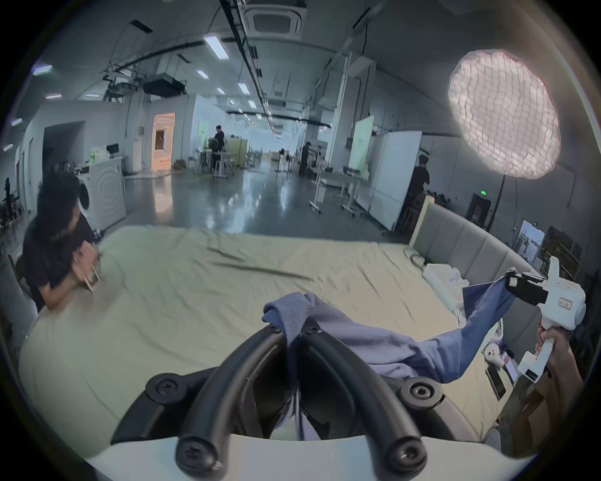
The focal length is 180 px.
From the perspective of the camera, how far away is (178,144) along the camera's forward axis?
4862 mm

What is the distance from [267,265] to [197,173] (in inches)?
228.33

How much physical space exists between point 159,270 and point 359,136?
4.566 meters

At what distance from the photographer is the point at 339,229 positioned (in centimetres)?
257.8

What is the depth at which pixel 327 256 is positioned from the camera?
0.845 m

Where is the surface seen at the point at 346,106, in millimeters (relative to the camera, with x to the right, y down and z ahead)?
(1484, -4416, 4586)

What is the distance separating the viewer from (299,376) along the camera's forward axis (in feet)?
0.278

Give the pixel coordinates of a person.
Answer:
(55,241)

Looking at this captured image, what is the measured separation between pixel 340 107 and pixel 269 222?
16.224ft

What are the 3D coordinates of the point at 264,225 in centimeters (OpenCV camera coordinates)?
(-46.5, -20.0, 227.0)

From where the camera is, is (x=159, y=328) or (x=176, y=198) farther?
(x=176, y=198)

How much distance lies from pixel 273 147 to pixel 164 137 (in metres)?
4.394

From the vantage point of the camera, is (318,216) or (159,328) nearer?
(159,328)

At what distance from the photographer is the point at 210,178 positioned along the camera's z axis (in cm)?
450.7

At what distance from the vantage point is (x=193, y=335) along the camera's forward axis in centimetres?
35.9

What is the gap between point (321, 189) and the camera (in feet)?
12.239

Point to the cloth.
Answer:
[373, 345]

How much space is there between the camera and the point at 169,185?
3.508 metres

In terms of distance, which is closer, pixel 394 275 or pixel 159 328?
pixel 159 328
